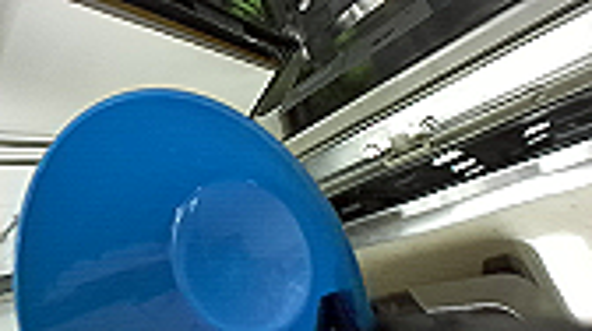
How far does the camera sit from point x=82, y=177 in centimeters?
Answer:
approximately 15.8 centimetres
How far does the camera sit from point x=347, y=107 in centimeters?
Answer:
approximately 27.8 centimetres
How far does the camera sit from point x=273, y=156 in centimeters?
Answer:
approximately 11.6 centimetres
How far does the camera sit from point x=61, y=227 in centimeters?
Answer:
approximately 16.7 centimetres
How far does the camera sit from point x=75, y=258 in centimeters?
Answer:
approximately 17.5 centimetres
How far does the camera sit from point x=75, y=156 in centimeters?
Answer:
approximately 14.9 centimetres
